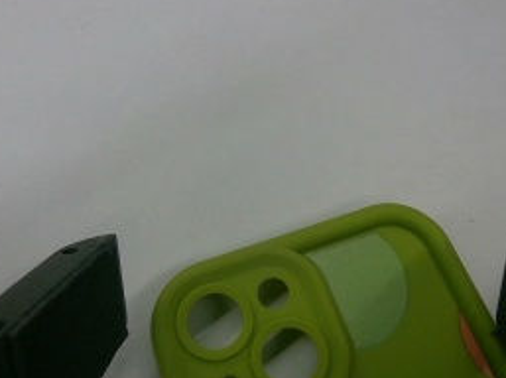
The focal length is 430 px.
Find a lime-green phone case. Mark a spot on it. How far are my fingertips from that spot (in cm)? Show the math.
Where the fingertips would meet: at (313, 251), depth ~ 11.4 cm
Lime-green phone case: at (331, 355), depth ~ 9.4 cm
Ahead = object depth - fingertip depth = 9.4 - 11.4 = -2.0 cm
Right of the fingertips ~ 0.3 cm
Down from the fingertips ~ 2.2 cm
Straight-line distance = sqrt(ahead**2 + right**2 + down**2) = sqrt((-2.0)**2 + 0.3**2 + 2.2**2) = 3.0 cm
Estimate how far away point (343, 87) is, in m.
0.14
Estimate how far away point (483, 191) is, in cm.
12.6
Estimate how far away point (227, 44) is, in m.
0.14
